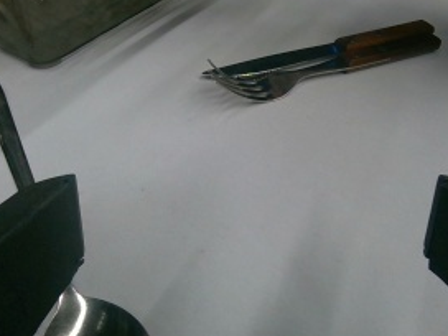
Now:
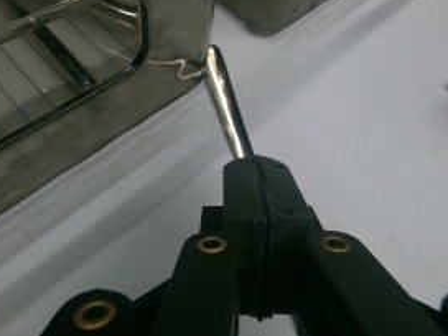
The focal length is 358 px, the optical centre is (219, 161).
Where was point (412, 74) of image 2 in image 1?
[173, 73]
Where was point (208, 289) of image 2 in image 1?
on the gripper
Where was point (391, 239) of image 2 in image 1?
[143, 188]
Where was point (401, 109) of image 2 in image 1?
[161, 98]
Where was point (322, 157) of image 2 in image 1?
[87, 142]
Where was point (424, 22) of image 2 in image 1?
[187, 38]
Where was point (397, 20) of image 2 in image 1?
[165, 40]
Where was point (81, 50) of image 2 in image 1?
out of view
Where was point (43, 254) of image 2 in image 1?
out of view
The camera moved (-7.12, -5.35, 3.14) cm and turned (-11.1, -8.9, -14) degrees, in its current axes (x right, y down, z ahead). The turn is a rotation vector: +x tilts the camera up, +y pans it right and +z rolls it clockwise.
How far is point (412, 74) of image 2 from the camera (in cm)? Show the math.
Match in image 1: (173, 73)
Lens distortion: small
With the camera's turn undone = (173, 73) rotated by (11.1, 8.9, 14) degrees = (260, -7)
Parallax in x = 260 - 412 = -152 px
Pixels from centre = 260 - 219 = 41 px
Depth = (focal length * move right - pixels from centre * move ahead) / parallax = (358 * (-7.12) - 41 * 3.14) / (-152) = (-2548.96 - 128.74) / (-152) = -2677.7 / (-152) = 17.6 cm
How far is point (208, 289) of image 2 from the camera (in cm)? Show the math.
Match in image 1: it moves with the camera, so can't triangulate
Depth by eye ≈ 5.8 cm
